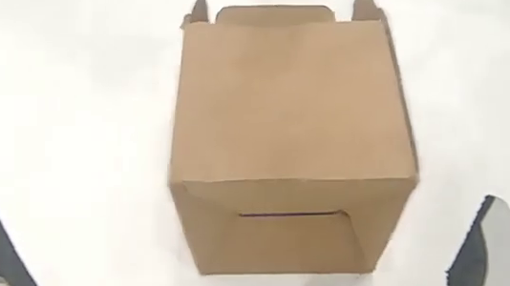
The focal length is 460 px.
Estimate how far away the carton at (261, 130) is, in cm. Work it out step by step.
Physical span ≈ 8.0 cm
Edges: (172, 131), (411, 130)
Span in the image = √((411 - 172)² + (131 - 130)²) = 239 px
Distance from the camera = focal length · physical span / span in the image = 460 · 8.0 / 239 = 15.4 cm
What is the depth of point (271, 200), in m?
0.154
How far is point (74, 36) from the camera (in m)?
0.309
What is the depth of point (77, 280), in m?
0.213
